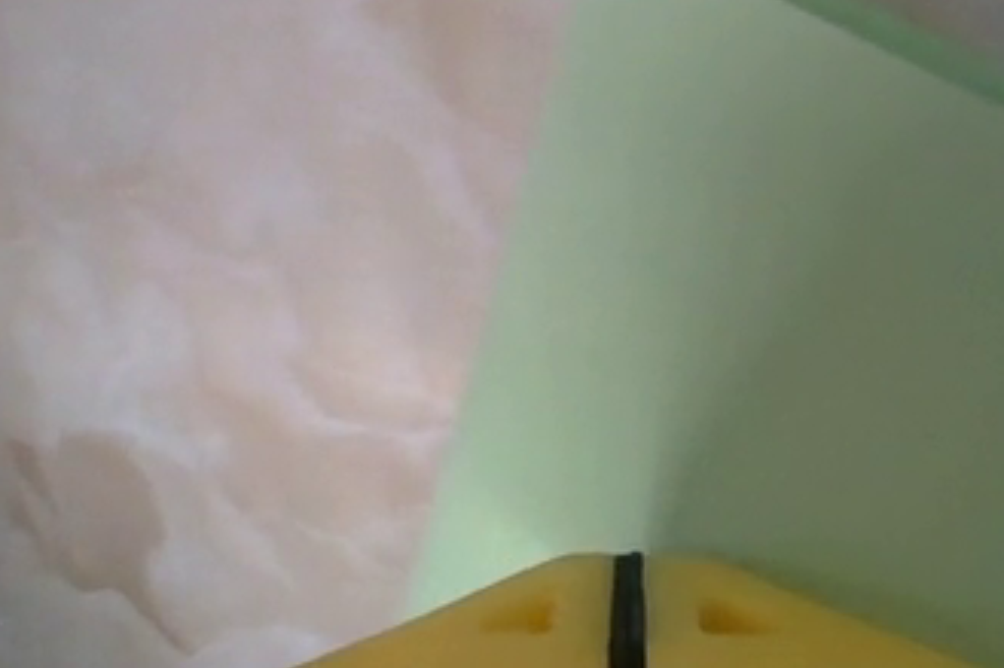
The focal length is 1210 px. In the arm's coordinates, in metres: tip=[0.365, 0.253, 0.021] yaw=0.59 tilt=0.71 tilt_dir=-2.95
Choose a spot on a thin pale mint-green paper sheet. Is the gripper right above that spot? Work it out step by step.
Thin pale mint-green paper sheet: pixel (859, 318)
Where the gripper would land: (703, 565)
Error right in the image ≈ 0.017 m
Error up in the image ≈ 0.027 m
Image right, in the arm's axes = (cos(yaw), sin(yaw)) = (cos(0.59), sin(0.59)) = (0.831, 0.556)
Image up, in the arm's axes = (-sin(yaw), cos(yaw)) = (-0.556, 0.831)
Move = error right * image right + error up * image up = 0.017 * (0.831, 0.556) + 0.027 * (-0.556, 0.831) = (-0.001, 0.032) m
Goal = tip + move = (0.365, 0.253) + (-0.001, 0.032) = (0.364, 0.285) m
Distance to move = sqrt((-0.001)^2 + 0.032^2) = 0.032 m
Lined up (within 0.02 m)? 0.032 >= 0.02, so no
